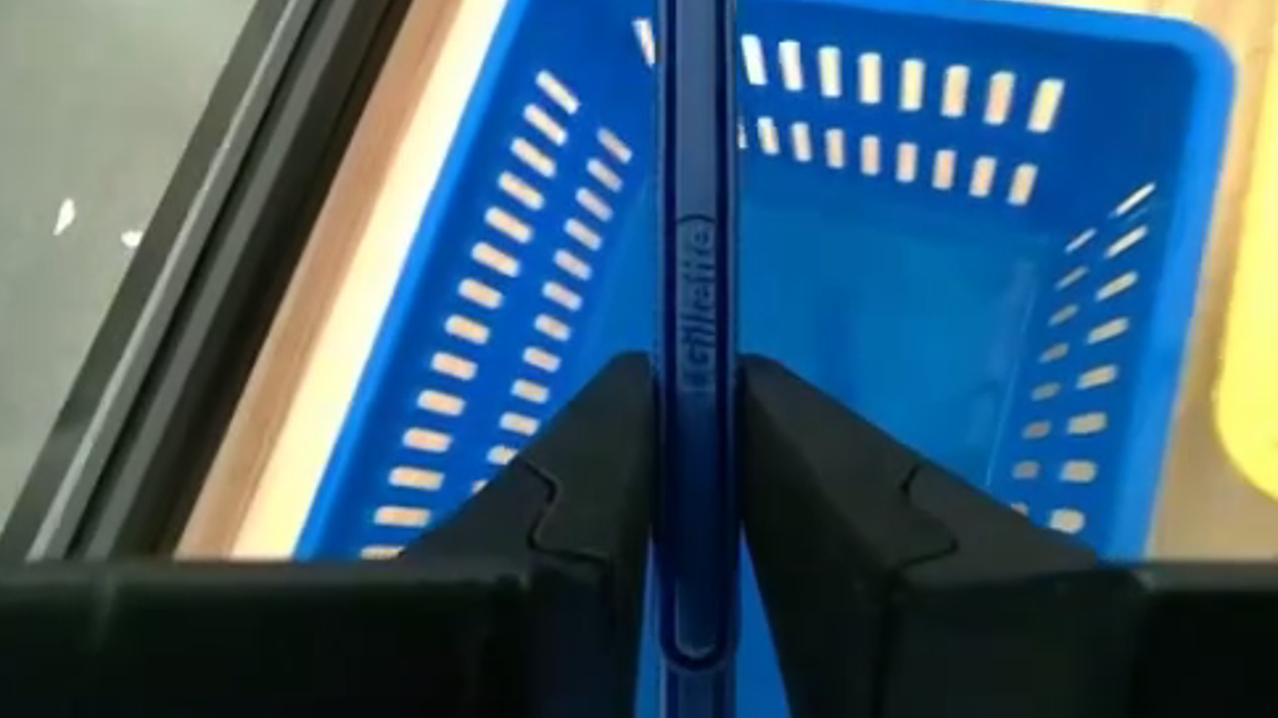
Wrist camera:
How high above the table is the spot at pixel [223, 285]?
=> ~1.6cm
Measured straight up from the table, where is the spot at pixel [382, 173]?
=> ~0.0cm
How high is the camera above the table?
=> ~17.6cm
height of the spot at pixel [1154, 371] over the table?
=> ~5.6cm
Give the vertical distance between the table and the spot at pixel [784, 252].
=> ~0.0cm
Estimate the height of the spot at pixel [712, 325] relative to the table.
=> ~8.8cm
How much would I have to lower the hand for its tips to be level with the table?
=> ~6.9cm
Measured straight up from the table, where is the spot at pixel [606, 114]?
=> ~2.6cm
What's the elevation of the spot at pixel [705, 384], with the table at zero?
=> ~8.7cm
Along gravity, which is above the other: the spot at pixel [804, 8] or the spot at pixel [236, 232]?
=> The spot at pixel [804, 8]
